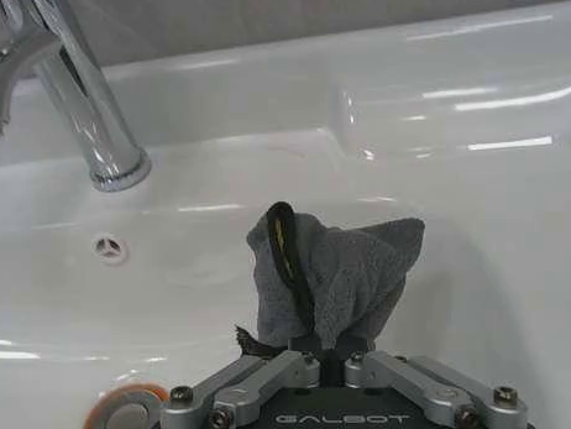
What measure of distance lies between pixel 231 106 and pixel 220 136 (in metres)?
0.028

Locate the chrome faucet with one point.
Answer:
(61,69)

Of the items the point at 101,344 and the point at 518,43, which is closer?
the point at 518,43

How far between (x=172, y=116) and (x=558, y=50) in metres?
0.303

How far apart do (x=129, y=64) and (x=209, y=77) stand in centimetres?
7.0

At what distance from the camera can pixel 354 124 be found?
379 mm

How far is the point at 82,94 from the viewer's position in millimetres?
342

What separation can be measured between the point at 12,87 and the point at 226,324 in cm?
21.2

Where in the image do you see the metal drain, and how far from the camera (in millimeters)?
[121,418], 364 millimeters

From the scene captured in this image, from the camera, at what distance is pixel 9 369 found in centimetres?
39.4

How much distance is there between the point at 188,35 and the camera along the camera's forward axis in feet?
1.293

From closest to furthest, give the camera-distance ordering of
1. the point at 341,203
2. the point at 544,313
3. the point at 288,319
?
the point at 288,319 → the point at 544,313 → the point at 341,203

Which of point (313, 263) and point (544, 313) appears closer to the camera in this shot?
point (313, 263)

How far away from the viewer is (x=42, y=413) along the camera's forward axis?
0.374m

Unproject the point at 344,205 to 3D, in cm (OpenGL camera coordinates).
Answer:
(4.1, 0.6, -33.4)

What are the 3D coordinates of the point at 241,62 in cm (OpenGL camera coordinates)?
(-3.4, 11.9, -38.4)

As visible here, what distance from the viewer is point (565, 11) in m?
0.349

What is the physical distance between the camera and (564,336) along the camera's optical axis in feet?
0.723

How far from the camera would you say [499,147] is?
0.343 metres
